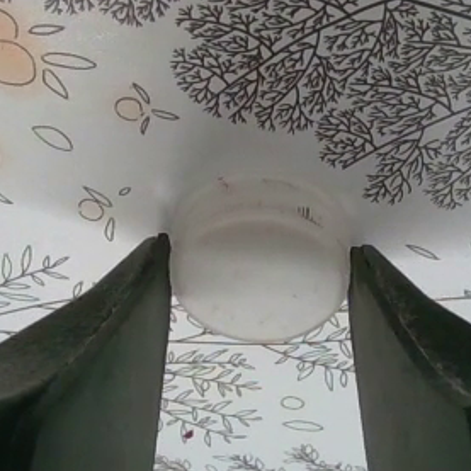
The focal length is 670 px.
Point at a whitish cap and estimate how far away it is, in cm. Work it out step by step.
Pixel: (262, 257)
Edge pixels: (260, 175), (260, 342)
Apparent size = 342 − 175 = 167 px
True size ≈ 3.7 cm
Depth = focal length × true size ÷ apparent size = 670 × 3.7 ÷ 167 = 14.8 cm
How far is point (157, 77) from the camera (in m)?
0.128
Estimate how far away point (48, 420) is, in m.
0.065
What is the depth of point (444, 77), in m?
0.126
